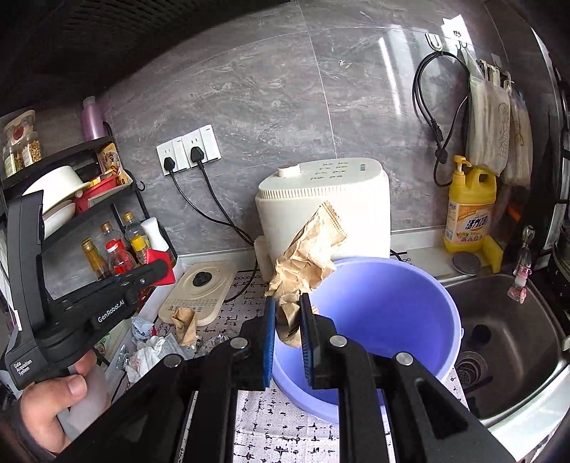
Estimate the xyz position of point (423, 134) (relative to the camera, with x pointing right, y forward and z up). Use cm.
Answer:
(31.4, 37.6, 24.9)

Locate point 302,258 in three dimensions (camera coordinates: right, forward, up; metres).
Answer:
(0.012, 0.146, -0.009)

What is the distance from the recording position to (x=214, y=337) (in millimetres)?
386

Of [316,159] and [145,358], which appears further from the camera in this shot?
[316,159]

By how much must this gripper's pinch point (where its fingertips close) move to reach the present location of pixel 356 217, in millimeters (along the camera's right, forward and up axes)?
(88, 132, 70)

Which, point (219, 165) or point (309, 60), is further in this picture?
point (219, 165)

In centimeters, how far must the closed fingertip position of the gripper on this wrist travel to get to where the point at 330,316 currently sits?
18.3

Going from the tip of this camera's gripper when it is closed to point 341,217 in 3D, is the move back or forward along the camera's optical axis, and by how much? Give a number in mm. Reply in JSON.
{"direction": "forward", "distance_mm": 132}

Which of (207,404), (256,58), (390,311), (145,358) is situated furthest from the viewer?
(256,58)

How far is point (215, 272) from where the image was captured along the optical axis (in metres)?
0.570

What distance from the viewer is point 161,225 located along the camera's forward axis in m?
0.572

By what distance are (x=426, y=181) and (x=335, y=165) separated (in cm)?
26.4

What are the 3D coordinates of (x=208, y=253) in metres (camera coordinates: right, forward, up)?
(-0.227, 0.622, -0.027)

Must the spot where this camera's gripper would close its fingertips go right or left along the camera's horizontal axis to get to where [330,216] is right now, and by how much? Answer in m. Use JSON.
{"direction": "right", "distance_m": 0.031}

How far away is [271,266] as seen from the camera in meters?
0.475

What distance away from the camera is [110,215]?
1.860ft

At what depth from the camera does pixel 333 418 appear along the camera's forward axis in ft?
0.377

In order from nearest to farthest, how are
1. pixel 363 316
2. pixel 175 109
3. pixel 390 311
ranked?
pixel 390 311 → pixel 363 316 → pixel 175 109

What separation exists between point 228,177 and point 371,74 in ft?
1.346

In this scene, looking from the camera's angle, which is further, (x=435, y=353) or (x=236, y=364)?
(x=435, y=353)

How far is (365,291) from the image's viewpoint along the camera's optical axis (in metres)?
0.273

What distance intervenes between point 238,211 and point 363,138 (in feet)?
1.142

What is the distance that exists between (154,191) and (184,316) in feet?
1.228

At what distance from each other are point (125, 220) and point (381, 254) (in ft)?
2.124

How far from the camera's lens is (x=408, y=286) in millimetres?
230

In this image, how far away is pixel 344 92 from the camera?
14.37 inches

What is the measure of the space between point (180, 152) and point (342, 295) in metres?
0.487
